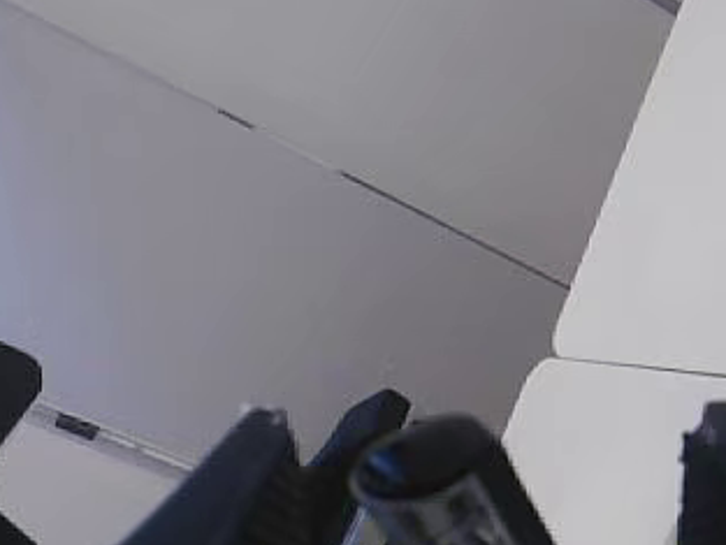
**What's the depth to the spot at pixel (581, 73)? Tell me briefly.**
Close to 157 centimetres.

**Estimate depth: the spot at pixel (483, 96). Tell me briefly.**
Around 154 centimetres.

**Compute the depth of the spot at pixel (497, 430) in camera coordinates. Tell me briefly.**
Around 155 centimetres.

**How much is the distance from the spot at pixel (581, 73) to the spot at pixel (244, 214)? Tell me briefly.**
Best guess: 51 centimetres.

**depth from camera for the spot at pixel (244, 214)
Answer in a sentence.**
I'd estimate 146 centimetres.

